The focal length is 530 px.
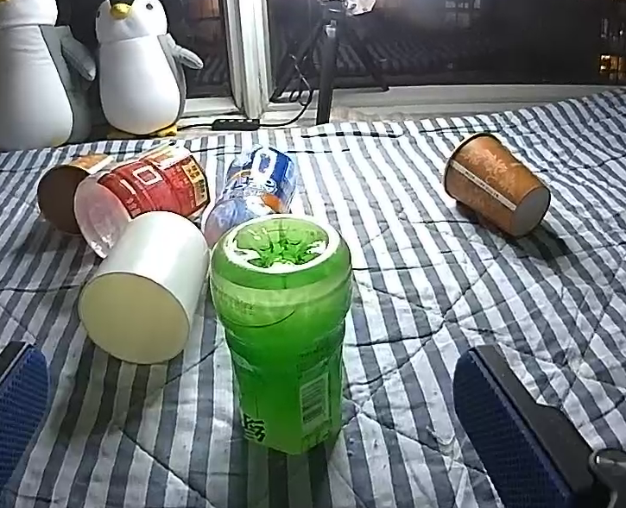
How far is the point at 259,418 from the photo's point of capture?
274mm

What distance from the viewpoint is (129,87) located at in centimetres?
68.3

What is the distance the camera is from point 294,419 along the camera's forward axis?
0.269 m

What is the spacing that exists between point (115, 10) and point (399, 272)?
0.521 meters

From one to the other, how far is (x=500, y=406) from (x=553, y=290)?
1.085 ft

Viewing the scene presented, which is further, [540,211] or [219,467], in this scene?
[540,211]

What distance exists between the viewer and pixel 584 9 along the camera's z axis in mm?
792

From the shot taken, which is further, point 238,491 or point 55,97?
point 55,97

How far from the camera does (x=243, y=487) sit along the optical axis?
0.263m

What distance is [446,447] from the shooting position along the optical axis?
28.2 centimetres

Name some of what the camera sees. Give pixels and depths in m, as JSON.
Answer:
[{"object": "white cup", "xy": [147, 287], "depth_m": 0.312}, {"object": "blue cup", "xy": [255, 188], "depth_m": 0.429}, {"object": "brown paper cup", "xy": [496, 184], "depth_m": 0.447}, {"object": "red cup", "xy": [142, 192], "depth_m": 0.408}, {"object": "green plastic cup", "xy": [285, 335], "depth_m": 0.234}]

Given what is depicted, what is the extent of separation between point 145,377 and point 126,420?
1.53 inches

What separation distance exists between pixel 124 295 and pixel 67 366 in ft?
0.251

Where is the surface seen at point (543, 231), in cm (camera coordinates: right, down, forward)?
(21.5, -1.6, 46.3)

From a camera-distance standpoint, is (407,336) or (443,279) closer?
(407,336)

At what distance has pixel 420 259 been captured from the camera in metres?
0.443

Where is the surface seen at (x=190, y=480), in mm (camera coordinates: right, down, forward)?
(-62, 124, 264)

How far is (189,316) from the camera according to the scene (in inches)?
12.85
